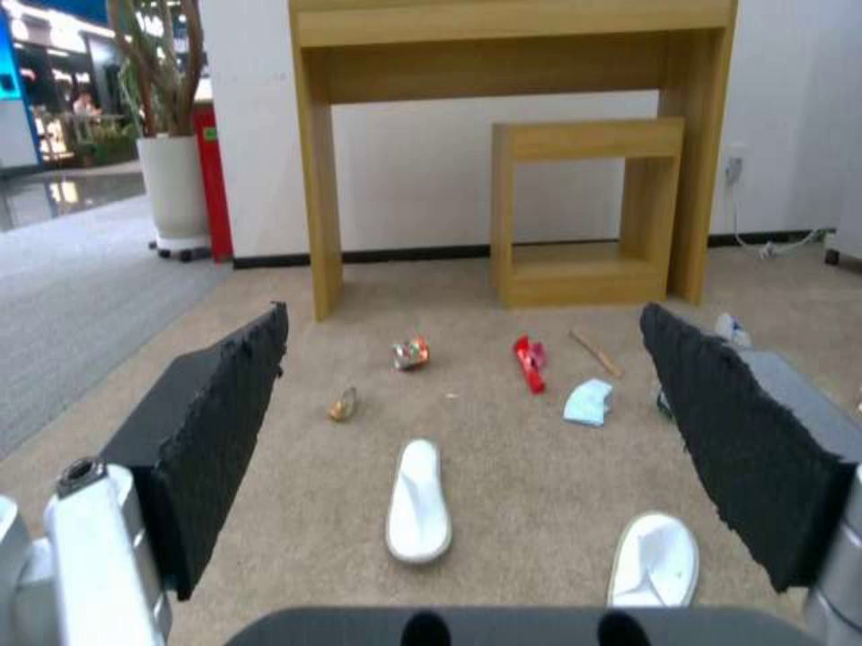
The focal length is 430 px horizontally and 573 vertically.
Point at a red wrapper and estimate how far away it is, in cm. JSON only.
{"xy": [530, 362], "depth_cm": 115.7}
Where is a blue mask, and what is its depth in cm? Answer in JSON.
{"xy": [589, 400], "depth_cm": 99.4}
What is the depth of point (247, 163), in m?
1.998
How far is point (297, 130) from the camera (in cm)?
197.2
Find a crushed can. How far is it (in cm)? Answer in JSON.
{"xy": [411, 353], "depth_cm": 120.1}
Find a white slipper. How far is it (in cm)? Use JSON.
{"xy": [418, 502], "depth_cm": 73.6}
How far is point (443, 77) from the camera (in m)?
1.665
